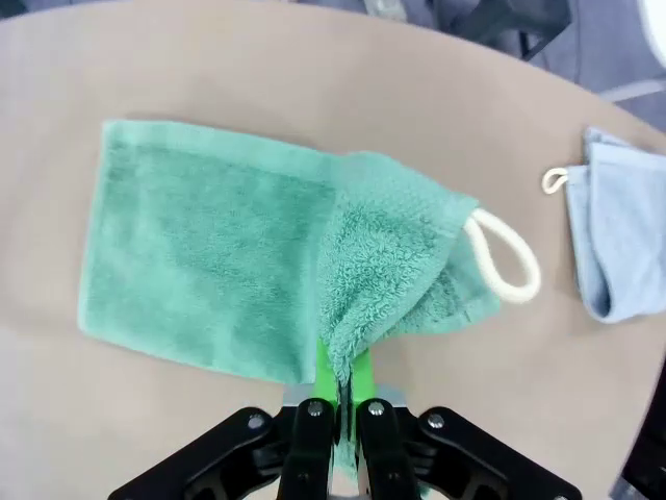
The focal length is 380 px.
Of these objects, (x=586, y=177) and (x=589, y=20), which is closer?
(x=586, y=177)

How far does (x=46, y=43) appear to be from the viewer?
22.4cm

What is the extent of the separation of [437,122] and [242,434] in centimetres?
26.5

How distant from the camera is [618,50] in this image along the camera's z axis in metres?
1.218

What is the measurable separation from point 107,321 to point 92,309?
17mm

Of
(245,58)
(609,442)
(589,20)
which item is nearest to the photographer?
(245,58)

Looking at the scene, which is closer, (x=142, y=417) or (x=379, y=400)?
(x=379, y=400)

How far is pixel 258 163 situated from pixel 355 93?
0.091m

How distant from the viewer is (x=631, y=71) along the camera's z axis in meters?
1.240

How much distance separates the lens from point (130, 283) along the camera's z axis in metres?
0.263

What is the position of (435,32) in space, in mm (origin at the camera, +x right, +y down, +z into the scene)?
(84, -190, 270)

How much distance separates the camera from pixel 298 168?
267 mm

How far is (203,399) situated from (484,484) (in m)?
0.259

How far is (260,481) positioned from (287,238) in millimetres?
188

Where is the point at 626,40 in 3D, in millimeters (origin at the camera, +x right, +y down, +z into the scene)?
(1439, -1078, 1215)

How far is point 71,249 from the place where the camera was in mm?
255

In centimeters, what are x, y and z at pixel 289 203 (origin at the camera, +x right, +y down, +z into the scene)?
(-3.2, -4.0, 26.9)

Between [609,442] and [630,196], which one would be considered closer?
[630,196]

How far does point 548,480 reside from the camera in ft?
0.241

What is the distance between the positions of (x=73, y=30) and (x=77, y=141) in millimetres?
107

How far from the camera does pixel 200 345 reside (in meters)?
0.276

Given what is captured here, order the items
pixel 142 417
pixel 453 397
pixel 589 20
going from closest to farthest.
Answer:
pixel 142 417 < pixel 453 397 < pixel 589 20

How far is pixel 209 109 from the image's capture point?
0.844 ft
